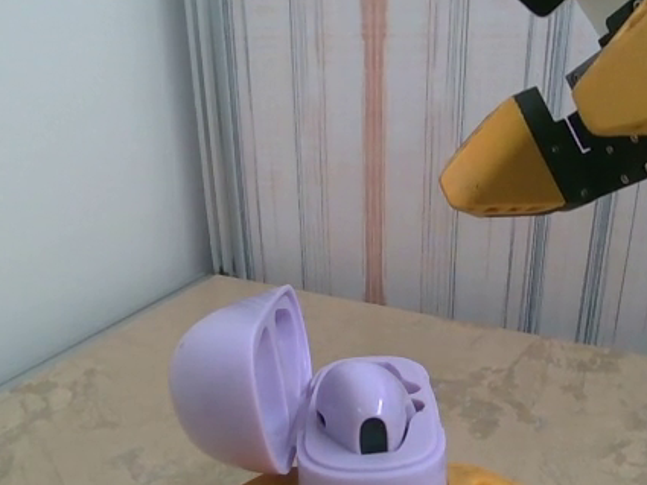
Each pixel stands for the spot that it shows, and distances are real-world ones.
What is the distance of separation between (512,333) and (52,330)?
58.6cm

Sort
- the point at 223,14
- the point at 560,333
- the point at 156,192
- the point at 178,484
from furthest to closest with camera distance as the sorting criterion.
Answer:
the point at 156,192, the point at 223,14, the point at 560,333, the point at 178,484

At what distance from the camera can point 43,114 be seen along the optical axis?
737 mm

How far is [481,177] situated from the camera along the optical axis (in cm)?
27.1

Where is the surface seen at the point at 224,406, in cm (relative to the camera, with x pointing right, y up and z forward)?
(-1.2, -2.1, 7.5)

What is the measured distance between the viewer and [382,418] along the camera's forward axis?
7.4 cm

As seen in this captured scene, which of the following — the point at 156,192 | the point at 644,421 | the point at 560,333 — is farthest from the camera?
the point at 156,192

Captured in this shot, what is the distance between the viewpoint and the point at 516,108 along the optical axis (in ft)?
0.926

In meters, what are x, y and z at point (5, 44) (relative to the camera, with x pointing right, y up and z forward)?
(-0.346, 0.215, 0.686)

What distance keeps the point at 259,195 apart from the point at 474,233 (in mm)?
335

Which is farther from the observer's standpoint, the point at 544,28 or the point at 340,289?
the point at 340,289

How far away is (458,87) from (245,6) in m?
0.319

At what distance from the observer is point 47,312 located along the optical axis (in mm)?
778

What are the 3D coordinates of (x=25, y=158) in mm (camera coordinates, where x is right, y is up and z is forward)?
(-347, 97, 725)

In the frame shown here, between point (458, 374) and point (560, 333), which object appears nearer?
point (458, 374)

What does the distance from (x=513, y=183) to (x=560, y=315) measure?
1.727ft

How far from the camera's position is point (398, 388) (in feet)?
0.260

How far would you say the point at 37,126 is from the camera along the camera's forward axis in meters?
0.733

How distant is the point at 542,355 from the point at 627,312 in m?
0.142

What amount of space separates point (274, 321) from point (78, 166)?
77.2 centimetres

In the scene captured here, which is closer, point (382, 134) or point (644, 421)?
point (644, 421)

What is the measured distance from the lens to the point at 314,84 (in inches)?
32.34

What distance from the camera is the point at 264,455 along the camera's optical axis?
76 millimetres
